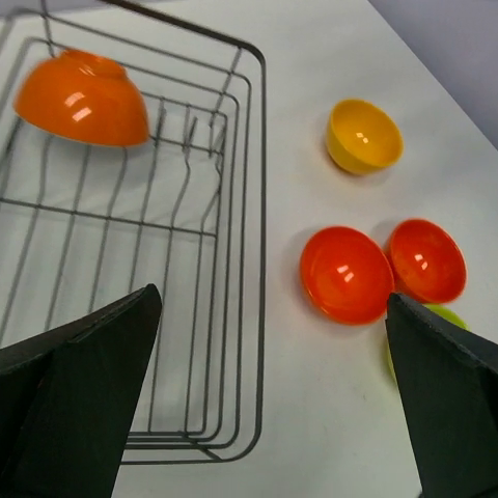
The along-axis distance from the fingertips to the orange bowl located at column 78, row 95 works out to 231 millimetres.
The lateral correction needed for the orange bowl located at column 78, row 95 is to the left.
